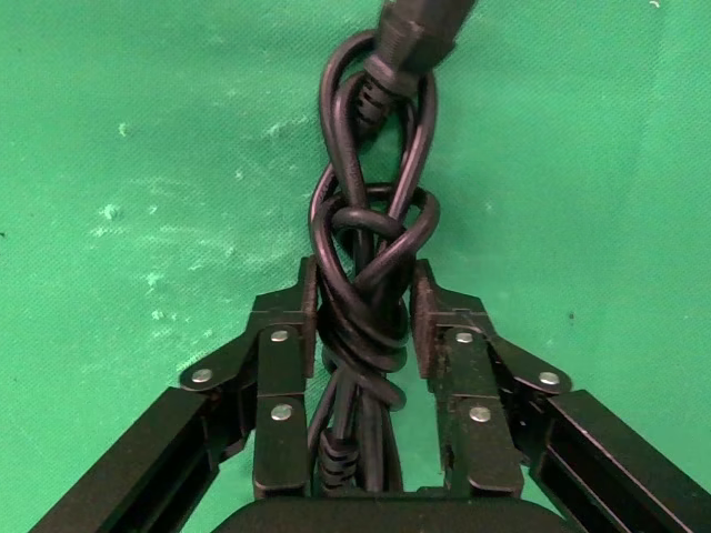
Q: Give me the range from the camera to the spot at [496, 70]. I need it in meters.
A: Its depth is about 0.174 m.
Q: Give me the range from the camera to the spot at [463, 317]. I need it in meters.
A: Its depth is about 0.133 m.
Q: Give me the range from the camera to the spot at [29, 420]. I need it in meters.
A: Its depth is about 0.195 m.
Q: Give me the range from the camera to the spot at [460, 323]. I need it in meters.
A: Its depth is about 0.130 m.
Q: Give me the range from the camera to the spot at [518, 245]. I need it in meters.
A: Its depth is about 0.190 m.
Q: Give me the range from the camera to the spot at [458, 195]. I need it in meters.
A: Its depth is about 0.184 m.
